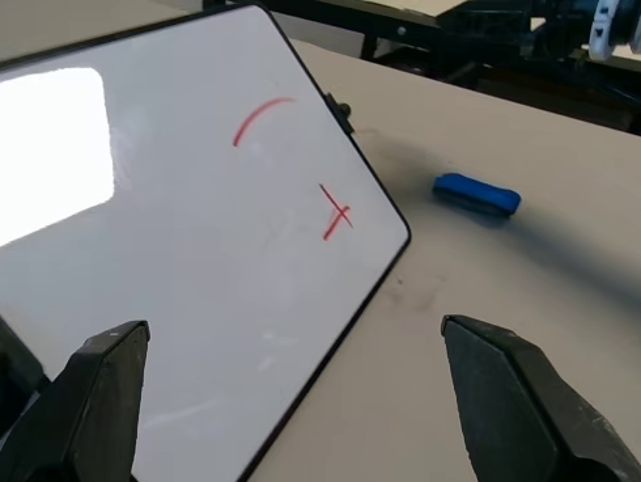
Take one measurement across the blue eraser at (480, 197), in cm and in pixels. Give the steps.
Real size ≈ 7.0 cm
Endpoints: (434, 183), (515, 208)
Size in the image = sqrt((515 - 434)^2 + (208 - 183)^2) = 85 px
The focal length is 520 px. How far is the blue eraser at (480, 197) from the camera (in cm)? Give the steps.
Distance from the camera = focal length * real size / size in the image = 520 * 7.0 / 85 = 42.8 cm
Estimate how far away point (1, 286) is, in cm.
20.1
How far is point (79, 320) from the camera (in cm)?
21.6
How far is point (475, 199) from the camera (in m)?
0.442
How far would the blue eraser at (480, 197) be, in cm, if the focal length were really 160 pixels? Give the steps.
Distance from the camera = focal length * real size / size in the image = 160 * 7.0 / 85 = 13.2 cm
